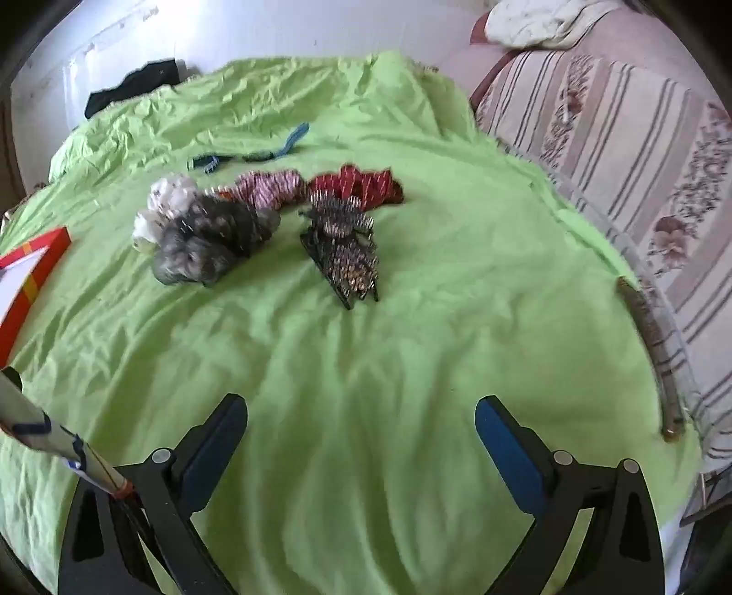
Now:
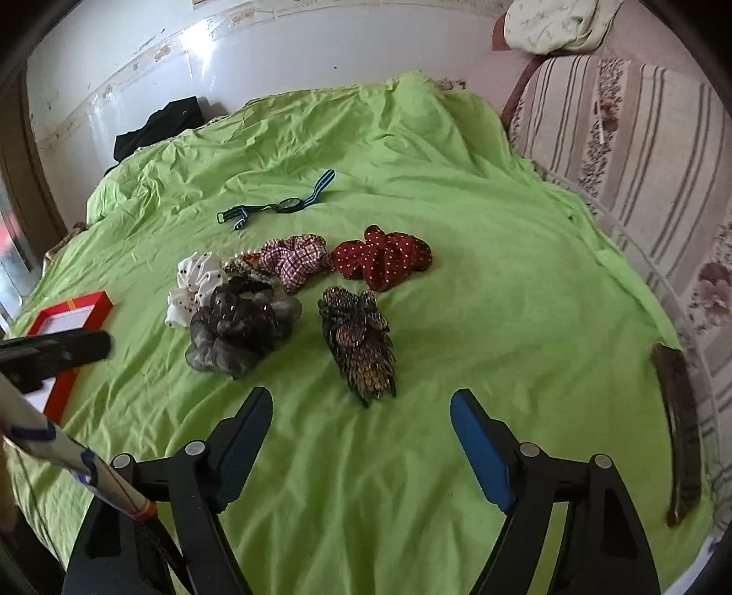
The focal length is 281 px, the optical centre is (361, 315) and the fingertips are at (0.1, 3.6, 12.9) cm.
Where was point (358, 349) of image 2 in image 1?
[342, 248]
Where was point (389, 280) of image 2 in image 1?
[366, 203]
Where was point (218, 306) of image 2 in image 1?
[196, 210]
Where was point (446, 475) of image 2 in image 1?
[447, 365]
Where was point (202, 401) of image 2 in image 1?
[165, 309]
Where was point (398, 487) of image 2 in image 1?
[397, 378]
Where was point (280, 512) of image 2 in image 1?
[259, 423]
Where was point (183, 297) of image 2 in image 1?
[153, 214]
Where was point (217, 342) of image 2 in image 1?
[192, 240]
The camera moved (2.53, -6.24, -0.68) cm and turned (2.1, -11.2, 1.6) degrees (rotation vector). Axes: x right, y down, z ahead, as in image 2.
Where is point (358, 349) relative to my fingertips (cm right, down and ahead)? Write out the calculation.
In image 1: (342, 248)
Lens distortion: small
Corrected for the turn = (342, 248) rotated by (-2.1, 11.2, -1.6) degrees = (395, 258)
Parallax in y = 258 − 349 = -91 px
Pixels from centre = 258 − 315 = -57 px
Depth = (focal length × move down − pixels from centre × move ahead) ÷ parallax = (281 × (-6.24) − (-57) × (-0.68)) ÷ (-91) = (-1753.44 − 38.76) ÷ (-91) = -1792.2 ÷ (-91) = 19.7 cm
Right of the camera = (x − centre x) × depth ÷ focal length = (358 − 361) × 19.7 ÷ 281 = -0.2 cm
Down from the camera = (y − centre y) × depth ÷ focal length = (349 − 315) × 19.7 ÷ 281 = 2.4 cm
From the fingertips = (right, down, depth) − fingertips = (-0.2, 2.4, 19.7) − (0.1, 3.6, 12.9) = (-0.3, -1.2, 6.8) cm
If I closed now, would that point be between the fingertips? no
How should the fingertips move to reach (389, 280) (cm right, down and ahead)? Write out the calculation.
In image 1: (366, 203)
Lens distortion: too large to triangulate
Depth by eye ≈ 25.2 cm
Right of the camera = (x − centre x) × depth ÷ focal length = (389 − 361) × 25.2 ÷ 281 = 2.5 cm
Down from the camera = (y − centre y) × depth ÷ focal length = (280 − 315) × 25.2 ÷ 281 = -3.1 cm
From the fingertips = (right, down, depth) − fingertips = (2.5, -3.1, 25.2) − (0.1, 3.6, 12.9) = (2.4, -6.7, 12.3) cm
If I closed now, would that point be between the fingertips? no
